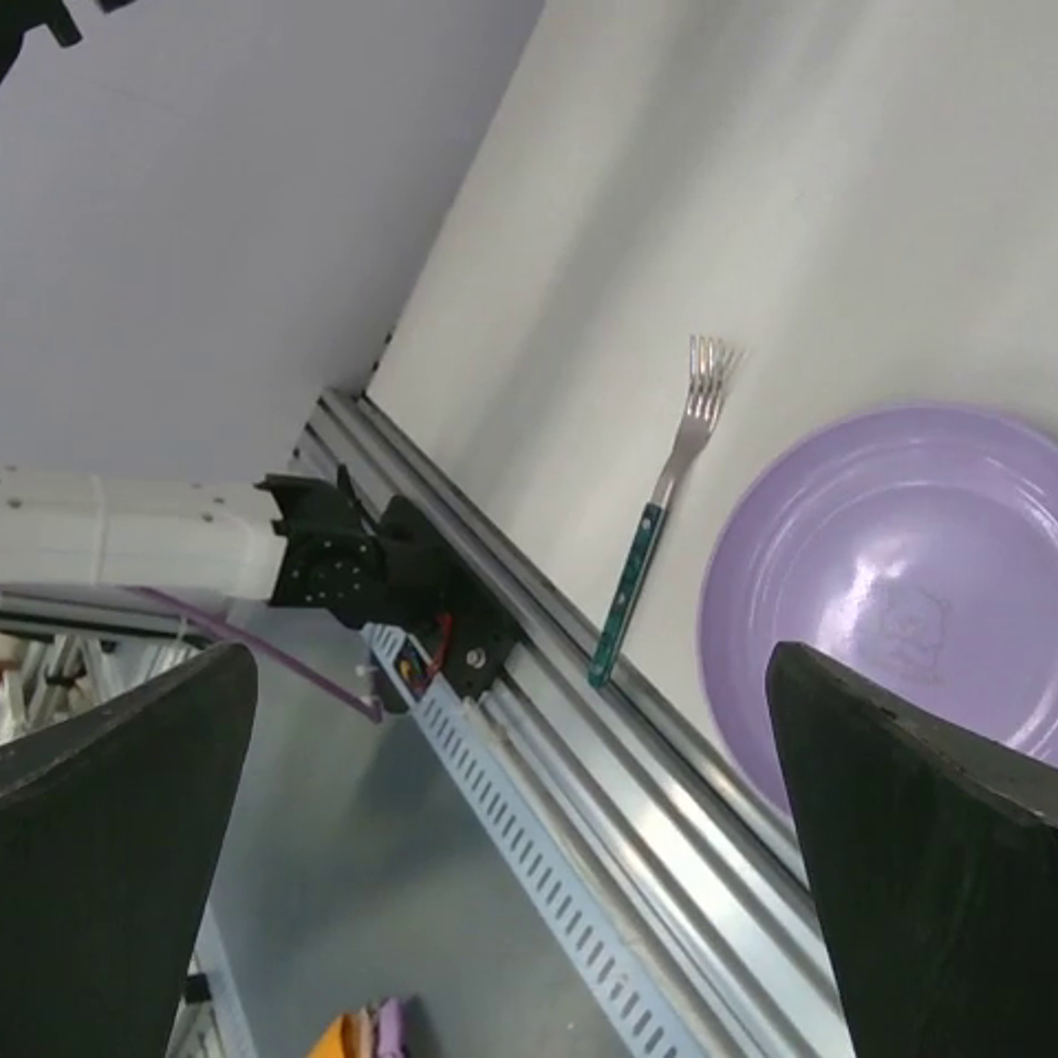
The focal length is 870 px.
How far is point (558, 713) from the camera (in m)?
0.543
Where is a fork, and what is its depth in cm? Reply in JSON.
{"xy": [660, 497], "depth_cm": 51.1}
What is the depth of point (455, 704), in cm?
61.9
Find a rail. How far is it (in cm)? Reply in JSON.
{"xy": [554, 662], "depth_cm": 55.3}
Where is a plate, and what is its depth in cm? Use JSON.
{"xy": [929, 596], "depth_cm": 38.6}
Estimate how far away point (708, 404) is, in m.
0.500
